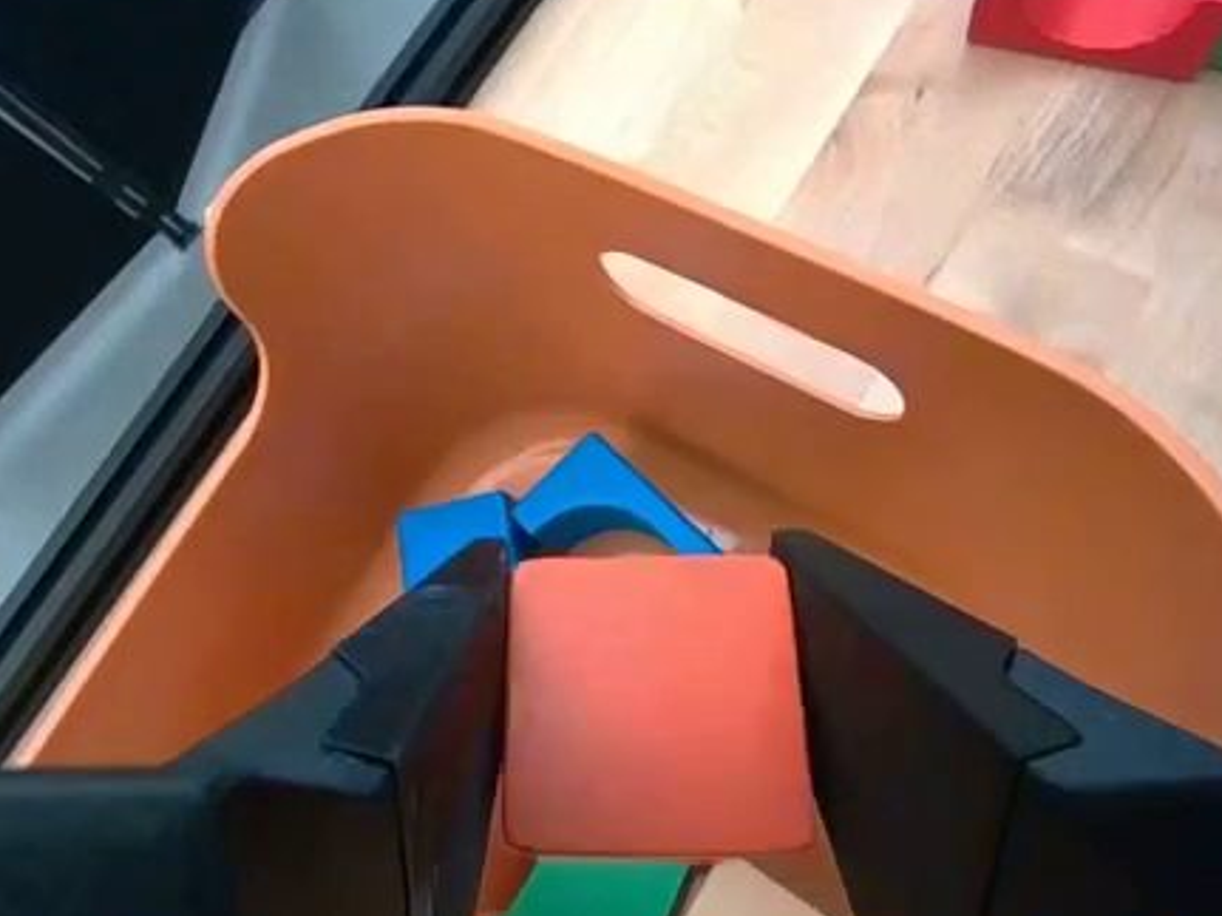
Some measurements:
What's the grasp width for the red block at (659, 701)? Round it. about 0.03 m
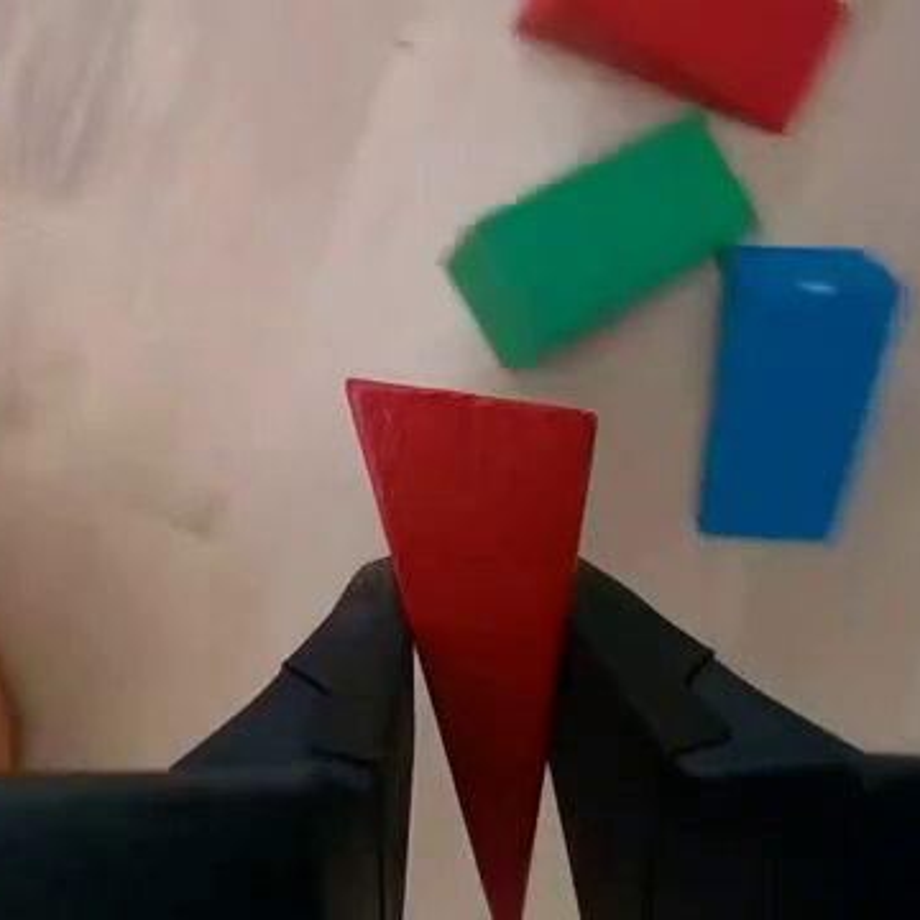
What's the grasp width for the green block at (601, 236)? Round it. about 0.03 m
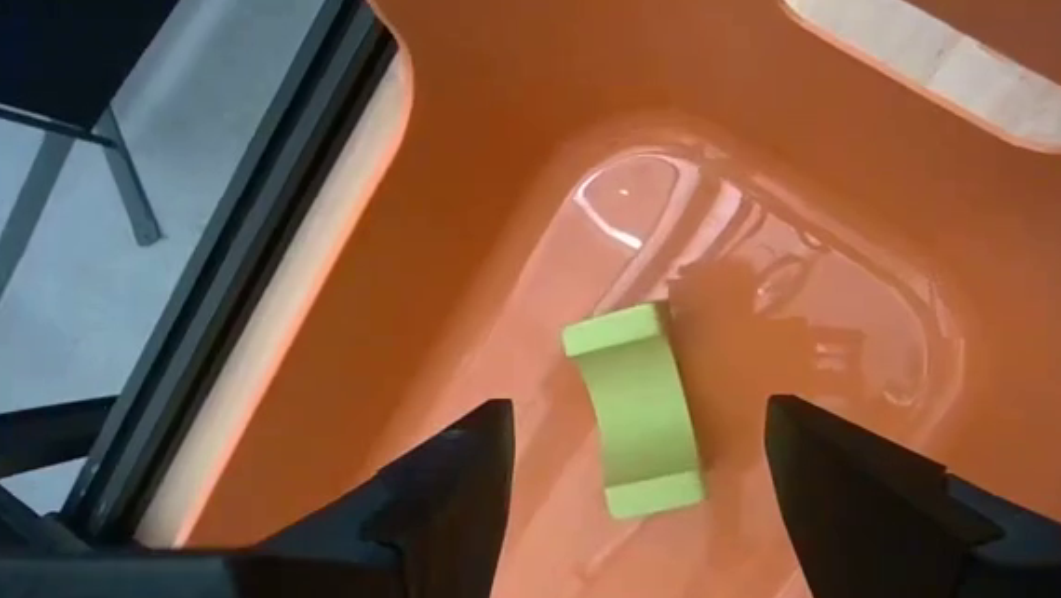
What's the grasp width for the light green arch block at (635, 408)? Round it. about 0.03 m
